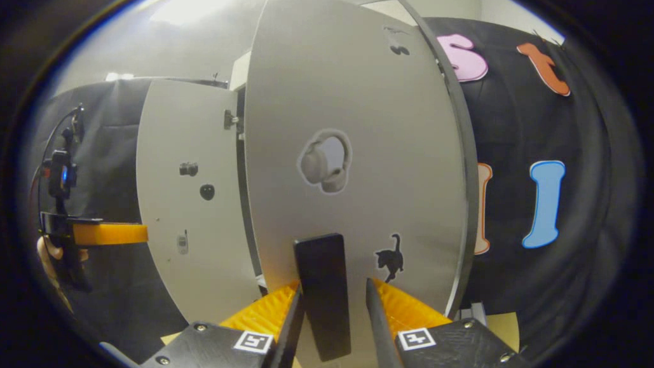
> Estimate, in the real 3D scene, the distance from the point at (292, 124) to the point at (292, 285). Use a full sentence.
The segment joining the point at (292, 124) and the point at (292, 285) has a length of 12.6cm.
> What's the distance from my viewpoint to the point at (203, 291)? Use a full sentence.
Measured from the camera, the point at (203, 291) is 34.0cm away.
> Along the viewing direction, how far away is the point at (292, 285)? Use a full sentence.
The camera is separated from the point at (292, 285) by 12.3cm.
